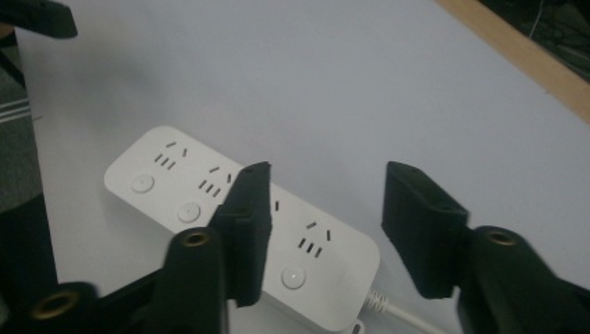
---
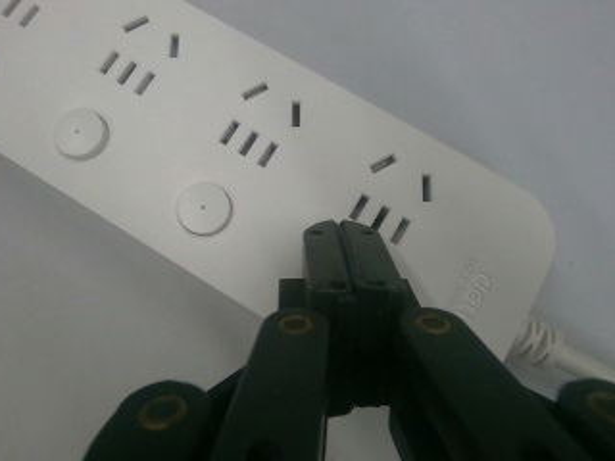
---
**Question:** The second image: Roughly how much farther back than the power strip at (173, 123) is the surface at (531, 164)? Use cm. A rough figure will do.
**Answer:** 3 cm

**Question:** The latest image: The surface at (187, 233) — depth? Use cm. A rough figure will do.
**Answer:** 11 cm

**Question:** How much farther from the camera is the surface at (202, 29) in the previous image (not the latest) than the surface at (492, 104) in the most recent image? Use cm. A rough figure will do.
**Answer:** 20 cm

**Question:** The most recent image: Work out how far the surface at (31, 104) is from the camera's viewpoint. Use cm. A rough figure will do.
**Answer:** 12 cm

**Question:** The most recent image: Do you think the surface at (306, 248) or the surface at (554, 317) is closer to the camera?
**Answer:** the surface at (306, 248)

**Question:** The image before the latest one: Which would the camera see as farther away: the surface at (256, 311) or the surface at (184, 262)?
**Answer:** the surface at (256, 311)

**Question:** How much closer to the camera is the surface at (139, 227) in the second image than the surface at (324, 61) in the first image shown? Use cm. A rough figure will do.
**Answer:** 24 cm

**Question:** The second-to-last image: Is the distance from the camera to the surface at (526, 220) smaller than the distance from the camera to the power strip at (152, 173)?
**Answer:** no

